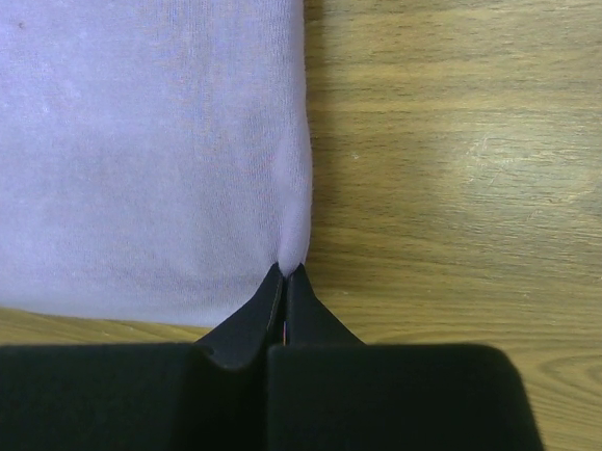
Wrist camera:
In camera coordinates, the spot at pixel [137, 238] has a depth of 6 inches.
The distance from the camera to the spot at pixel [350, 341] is 3 inches.
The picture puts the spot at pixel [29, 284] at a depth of 7 inches.
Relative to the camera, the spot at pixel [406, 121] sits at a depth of 5 inches.
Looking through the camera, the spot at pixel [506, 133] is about 5 inches away.
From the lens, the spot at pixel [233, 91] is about 5 inches away.
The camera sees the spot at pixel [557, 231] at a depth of 5 inches.
